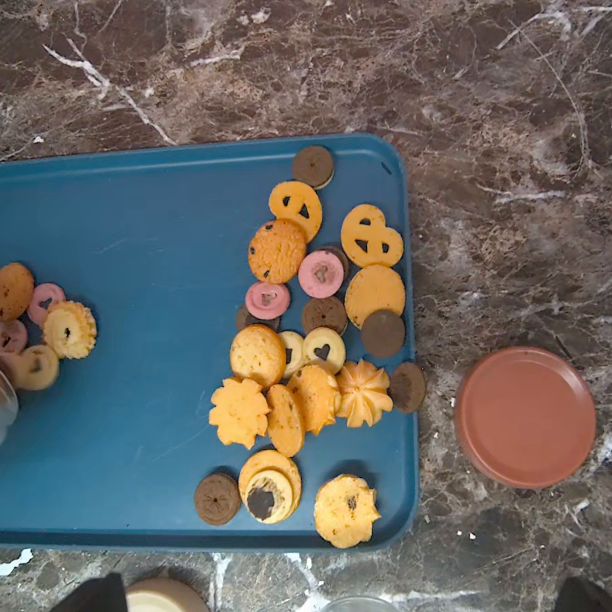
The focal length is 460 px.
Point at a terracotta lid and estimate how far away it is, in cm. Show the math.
Location: (524, 415)
Endpoints: (455, 417), (595, 417)
Apparent size = 595 - 455 = 140 px
Physical size ≈ 8.3 cm
Distance from the camera = focal length × physical size / apparent size = 460 × 8.3 / 140 = 27.3 cm
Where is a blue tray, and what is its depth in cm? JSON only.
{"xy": [135, 227], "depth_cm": 35.5}
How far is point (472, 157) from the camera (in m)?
0.339
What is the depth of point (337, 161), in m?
0.346
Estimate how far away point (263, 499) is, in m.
0.295
